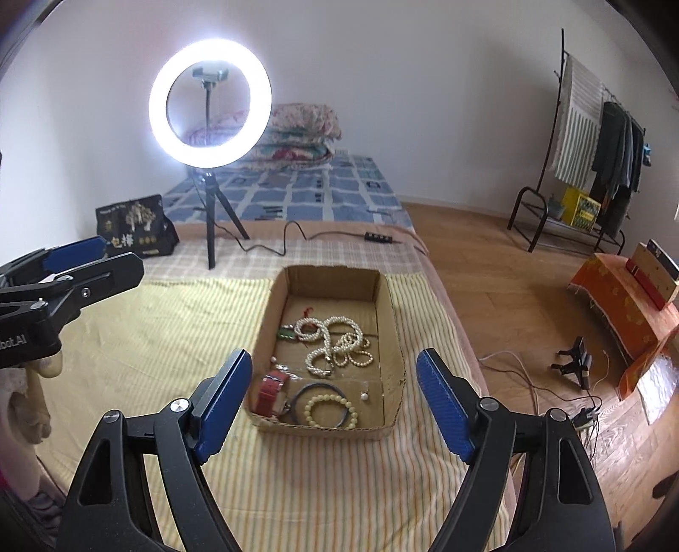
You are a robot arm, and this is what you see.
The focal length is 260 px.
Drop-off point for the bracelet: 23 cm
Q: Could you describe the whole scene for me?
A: A shallow cardboard box holding pearl strands and other accessories sits on a striped yellow cloth, with black and blue gripper jaws in front of it. Behind it are a glowing ring light on a stand and bedding with a blue pattern. To the right, a wooden floor leads to a rack with clothes hanging on it.
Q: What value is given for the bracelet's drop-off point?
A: 23 cm
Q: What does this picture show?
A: Robot gripper jaws reach toward a shallow cardboard box of jewellery resting on a striped cloth in a bedroom.
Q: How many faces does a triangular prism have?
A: Five
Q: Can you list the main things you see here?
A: Ring light, bed, cardboard box, jewellery, clothes rack, robot grippers
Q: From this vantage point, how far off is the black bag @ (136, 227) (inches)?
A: 19.5
